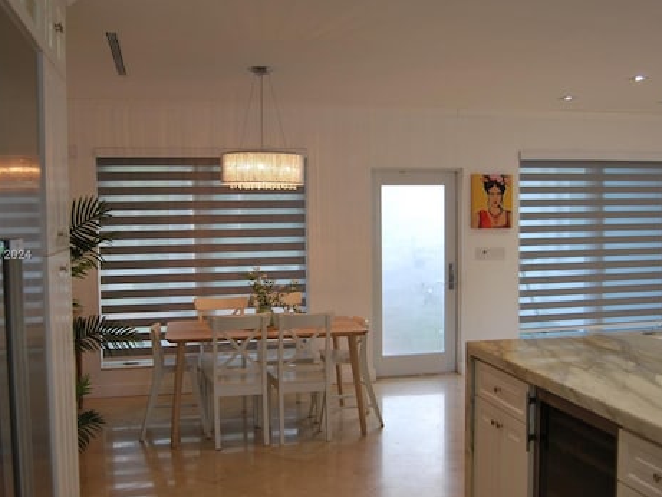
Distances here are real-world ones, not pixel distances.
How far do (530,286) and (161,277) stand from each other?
3782 millimetres

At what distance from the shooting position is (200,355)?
15.8ft

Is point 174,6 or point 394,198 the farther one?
point 394,198

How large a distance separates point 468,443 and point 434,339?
3.31 m

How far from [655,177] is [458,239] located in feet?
7.97

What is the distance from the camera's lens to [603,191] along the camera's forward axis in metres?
6.89

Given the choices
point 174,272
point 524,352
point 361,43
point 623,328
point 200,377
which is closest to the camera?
point 524,352

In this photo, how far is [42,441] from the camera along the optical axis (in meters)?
2.13

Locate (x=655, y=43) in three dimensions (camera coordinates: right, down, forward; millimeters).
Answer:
(1987, -1254, 3977)

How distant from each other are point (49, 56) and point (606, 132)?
5.91 metres

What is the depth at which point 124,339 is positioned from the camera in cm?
387

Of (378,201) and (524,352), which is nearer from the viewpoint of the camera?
(524,352)

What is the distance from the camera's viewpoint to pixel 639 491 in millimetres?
2075

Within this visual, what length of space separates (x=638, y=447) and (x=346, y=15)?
7.94ft

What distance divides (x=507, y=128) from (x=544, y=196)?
0.83m

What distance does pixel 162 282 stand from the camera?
18.8 ft

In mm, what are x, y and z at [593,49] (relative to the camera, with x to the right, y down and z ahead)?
(1665, -1262, 4100)

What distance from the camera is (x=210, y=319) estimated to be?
166 inches

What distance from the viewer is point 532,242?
6698 mm

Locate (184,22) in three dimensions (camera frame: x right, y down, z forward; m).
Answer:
(-0.79, -1.22, 3.41)

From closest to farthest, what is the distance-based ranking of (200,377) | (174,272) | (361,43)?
(361,43) < (200,377) < (174,272)

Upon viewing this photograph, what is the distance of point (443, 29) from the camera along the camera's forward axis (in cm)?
362
